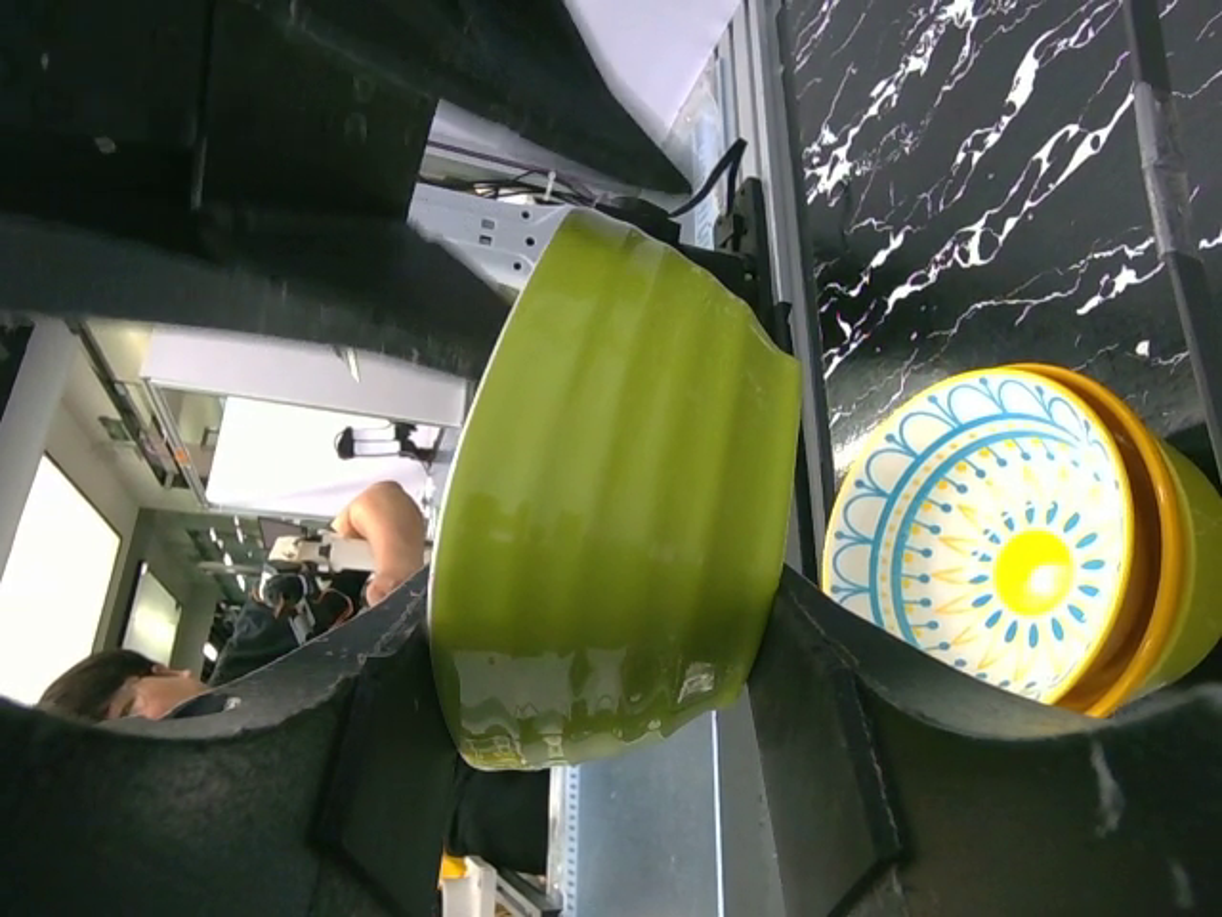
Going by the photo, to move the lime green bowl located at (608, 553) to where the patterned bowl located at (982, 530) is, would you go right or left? right
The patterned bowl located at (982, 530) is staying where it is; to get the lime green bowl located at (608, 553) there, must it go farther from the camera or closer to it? farther
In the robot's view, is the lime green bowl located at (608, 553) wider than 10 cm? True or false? False.
